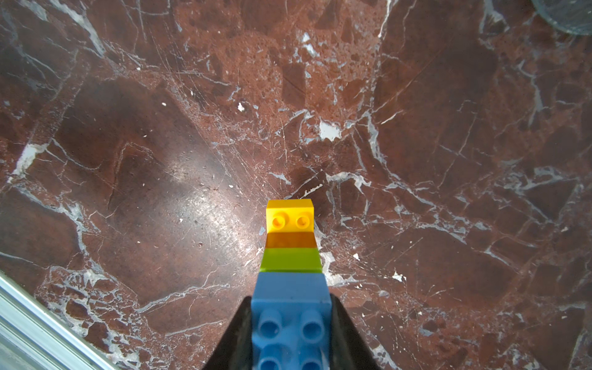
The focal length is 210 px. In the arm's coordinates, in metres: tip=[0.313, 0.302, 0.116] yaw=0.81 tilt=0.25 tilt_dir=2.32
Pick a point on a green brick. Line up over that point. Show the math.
Green brick: pixel (282, 260)
Where the gripper would land: (290, 305)
Offset right in the picture ~ -0.004 m
Offset up in the picture ~ 0.009 m
Picture right, in the arm's axes = (cos(yaw), sin(yaw)) = (cos(0.81), sin(0.81)) = (0.689, 0.724)
Picture up, in the arm's axes = (-sin(yaw), cos(yaw)) = (-0.724, 0.689)
Move = offset right * picture right + offset up * picture up = -0.004 * (0.689, 0.724) + 0.009 * (-0.724, 0.689) = (-0.009, 0.003) m
Goal = tip + move = (0.313, 0.302) + (-0.009, 0.003) = (0.304, 0.305) m
Distance to move = sqrt((-0.009)**2 + 0.003**2) = 0.009 m
Lined up before the move (within 0.02 m)? 0.009 < 0.02, so yes
